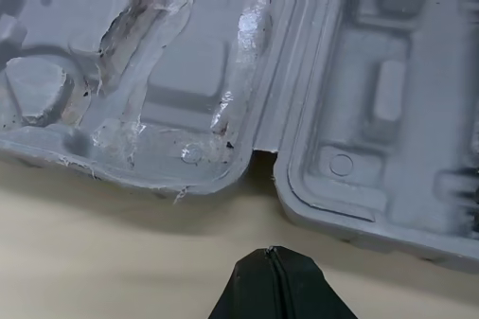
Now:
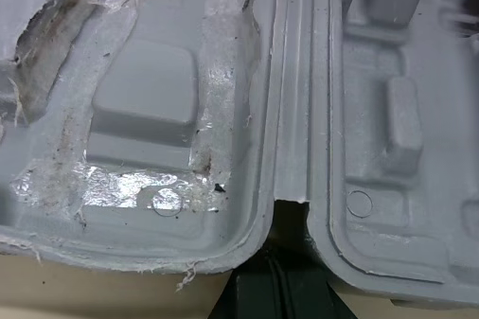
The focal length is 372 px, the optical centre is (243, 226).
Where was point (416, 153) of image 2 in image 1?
moved
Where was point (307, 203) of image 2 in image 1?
moved
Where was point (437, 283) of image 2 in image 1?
moved
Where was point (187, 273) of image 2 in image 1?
moved
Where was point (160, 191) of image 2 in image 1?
moved
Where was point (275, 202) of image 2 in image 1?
moved
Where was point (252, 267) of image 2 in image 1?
on the gripper
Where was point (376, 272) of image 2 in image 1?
moved
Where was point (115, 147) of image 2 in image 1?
moved
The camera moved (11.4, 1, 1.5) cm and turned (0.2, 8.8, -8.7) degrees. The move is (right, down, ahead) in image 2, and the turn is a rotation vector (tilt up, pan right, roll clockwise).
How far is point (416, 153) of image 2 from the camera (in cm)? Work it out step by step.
In image 1: it moved, so can't triangulate
Depth by eye ~ 10.2 cm
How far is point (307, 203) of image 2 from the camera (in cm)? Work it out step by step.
In image 1: it moved, so can't triangulate
Depth by eye ~ 8.1 cm
